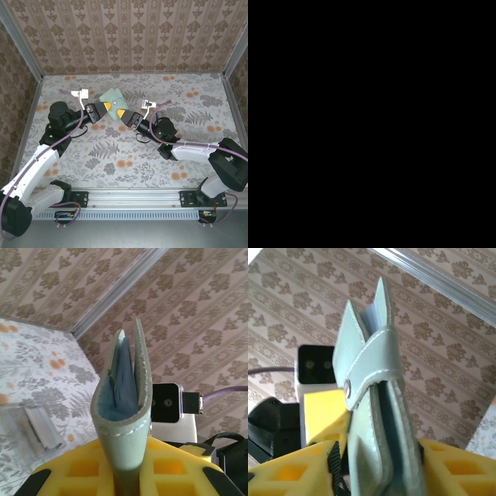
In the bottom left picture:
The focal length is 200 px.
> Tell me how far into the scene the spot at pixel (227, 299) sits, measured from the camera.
68.8 centimetres.
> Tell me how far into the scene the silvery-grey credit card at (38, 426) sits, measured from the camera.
37.1 centimetres.
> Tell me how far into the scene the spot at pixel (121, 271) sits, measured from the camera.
78.5 centimetres.
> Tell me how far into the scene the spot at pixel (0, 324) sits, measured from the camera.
56.6 centimetres.
